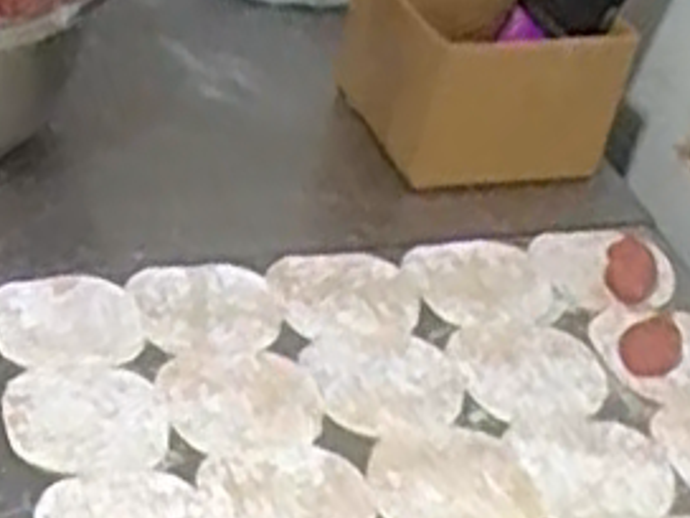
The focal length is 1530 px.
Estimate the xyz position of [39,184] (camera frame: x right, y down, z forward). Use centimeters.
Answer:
(-17.9, -4.4, 88.3)

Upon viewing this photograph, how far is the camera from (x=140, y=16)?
1029 millimetres

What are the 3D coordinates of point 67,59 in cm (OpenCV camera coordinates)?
(-17.6, -12.7, 96.1)

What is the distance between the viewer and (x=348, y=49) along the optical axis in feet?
3.23

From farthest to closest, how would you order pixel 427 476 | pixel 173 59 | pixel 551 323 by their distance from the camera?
pixel 173 59, pixel 551 323, pixel 427 476

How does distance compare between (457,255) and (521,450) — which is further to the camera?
(457,255)

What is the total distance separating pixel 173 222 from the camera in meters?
0.87

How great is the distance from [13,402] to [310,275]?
0.19 m

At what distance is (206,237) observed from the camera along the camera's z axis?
0.86 metres

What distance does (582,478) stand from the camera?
75.8cm

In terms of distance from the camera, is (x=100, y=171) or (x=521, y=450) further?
(x=100, y=171)

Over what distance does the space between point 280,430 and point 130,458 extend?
0.252 ft

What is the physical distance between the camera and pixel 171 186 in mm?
901

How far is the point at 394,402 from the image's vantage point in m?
0.78

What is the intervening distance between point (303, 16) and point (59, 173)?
25.0cm

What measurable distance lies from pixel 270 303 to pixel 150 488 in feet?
0.48

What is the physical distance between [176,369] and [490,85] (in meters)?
0.27

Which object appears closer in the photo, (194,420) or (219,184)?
(194,420)

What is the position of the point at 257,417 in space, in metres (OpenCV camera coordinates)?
(-0.043, 0.078, 0.751)

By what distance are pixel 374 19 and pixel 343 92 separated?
0.06 m

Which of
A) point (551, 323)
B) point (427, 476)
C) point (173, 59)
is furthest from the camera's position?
point (173, 59)

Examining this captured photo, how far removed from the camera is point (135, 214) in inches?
34.26

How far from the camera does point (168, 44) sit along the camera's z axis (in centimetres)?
101.2
